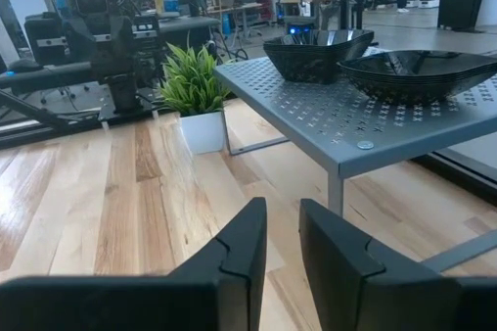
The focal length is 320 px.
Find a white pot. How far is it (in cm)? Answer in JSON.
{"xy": [201, 126], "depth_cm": 48.7}
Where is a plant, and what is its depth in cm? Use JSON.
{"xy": [195, 94], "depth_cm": 47.2}
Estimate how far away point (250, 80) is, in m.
0.36
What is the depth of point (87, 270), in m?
0.31
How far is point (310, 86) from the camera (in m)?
0.32
